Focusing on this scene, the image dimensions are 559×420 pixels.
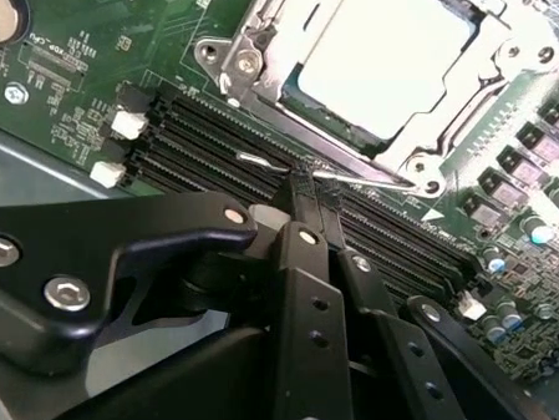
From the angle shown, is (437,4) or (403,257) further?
(403,257)

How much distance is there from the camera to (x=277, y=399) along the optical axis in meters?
0.07

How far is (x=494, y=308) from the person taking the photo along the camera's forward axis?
215 millimetres

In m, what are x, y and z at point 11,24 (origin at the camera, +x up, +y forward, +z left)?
(0.058, 0.155, 0.084)

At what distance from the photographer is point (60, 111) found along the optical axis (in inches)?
6.88

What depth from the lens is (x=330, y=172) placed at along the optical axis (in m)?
0.18

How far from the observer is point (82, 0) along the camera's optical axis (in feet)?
0.51

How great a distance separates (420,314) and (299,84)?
84 mm

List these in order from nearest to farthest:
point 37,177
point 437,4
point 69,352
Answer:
point 69,352 → point 437,4 → point 37,177

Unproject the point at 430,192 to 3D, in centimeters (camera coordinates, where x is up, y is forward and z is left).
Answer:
(0.6, 18.8, -5.7)

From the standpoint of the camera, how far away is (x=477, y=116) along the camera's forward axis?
16.9 centimetres

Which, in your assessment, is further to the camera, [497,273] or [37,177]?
[497,273]

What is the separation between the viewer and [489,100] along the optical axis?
0.546ft

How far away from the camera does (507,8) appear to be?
0.509 feet

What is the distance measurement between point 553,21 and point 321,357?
0.456ft

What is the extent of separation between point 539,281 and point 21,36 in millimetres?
218

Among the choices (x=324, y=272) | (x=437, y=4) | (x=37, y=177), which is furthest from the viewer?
(x=37, y=177)

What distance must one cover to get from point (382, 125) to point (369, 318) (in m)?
0.09

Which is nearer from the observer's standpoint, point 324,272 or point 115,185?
point 324,272

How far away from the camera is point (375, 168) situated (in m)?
0.18

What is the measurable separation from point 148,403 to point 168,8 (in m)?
0.13

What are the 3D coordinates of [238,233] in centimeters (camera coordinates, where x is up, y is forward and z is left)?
(-0.5, 10.8, 0.9)

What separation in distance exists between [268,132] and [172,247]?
0.09 meters
